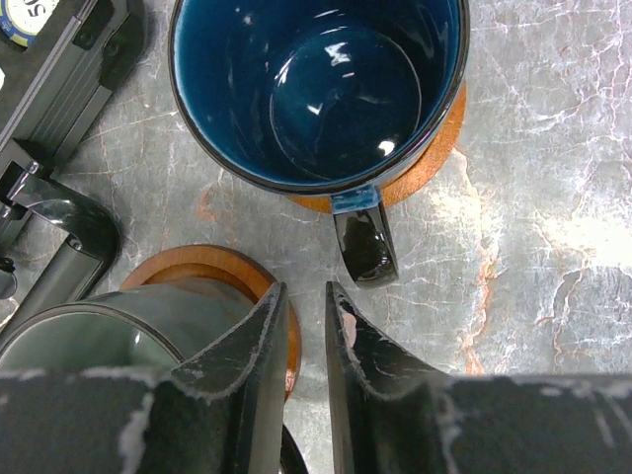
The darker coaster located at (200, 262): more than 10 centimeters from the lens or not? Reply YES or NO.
YES
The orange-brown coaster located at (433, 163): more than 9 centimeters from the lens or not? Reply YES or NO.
YES
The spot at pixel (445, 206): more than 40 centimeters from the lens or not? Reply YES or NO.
NO
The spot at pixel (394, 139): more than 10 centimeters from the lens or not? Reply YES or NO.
YES
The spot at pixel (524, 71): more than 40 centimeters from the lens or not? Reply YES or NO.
NO
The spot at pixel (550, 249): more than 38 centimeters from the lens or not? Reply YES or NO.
NO
